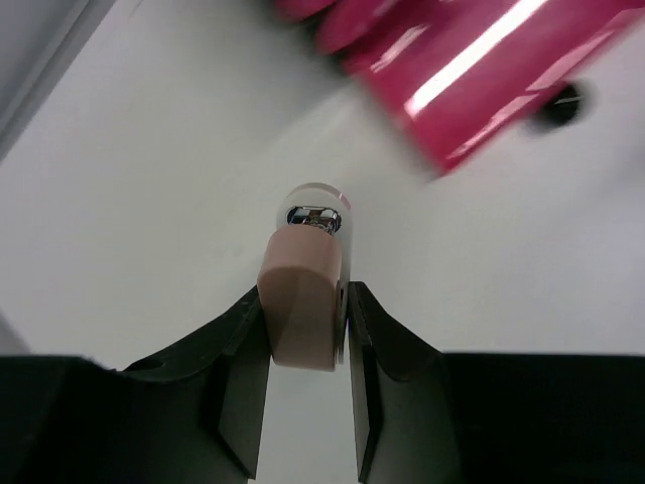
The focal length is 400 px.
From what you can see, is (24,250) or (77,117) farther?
(24,250)

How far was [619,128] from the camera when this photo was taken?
26.7 centimetres

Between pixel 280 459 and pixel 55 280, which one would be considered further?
pixel 55 280

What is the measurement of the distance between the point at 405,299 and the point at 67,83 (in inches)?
14.87

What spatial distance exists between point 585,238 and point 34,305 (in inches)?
21.85

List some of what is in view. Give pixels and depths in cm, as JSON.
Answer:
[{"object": "small beige block", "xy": [300, 287], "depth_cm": 11.4}, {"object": "pink drawers", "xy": [474, 71], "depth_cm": 28.0}]

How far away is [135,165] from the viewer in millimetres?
374

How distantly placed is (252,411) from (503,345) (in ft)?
0.869

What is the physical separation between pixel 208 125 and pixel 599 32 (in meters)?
0.299

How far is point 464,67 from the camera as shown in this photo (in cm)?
28.0

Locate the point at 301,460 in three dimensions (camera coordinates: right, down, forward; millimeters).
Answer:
(-24, 215, 395)

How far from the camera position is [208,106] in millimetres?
342

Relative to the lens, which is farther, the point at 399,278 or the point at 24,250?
the point at 24,250

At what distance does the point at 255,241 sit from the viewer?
35.7 centimetres

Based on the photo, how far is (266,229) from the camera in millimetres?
351

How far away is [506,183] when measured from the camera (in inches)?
11.51

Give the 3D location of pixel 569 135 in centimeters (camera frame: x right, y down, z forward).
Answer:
(17.3, -7.9, 27.5)

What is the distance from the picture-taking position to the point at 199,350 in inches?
3.26
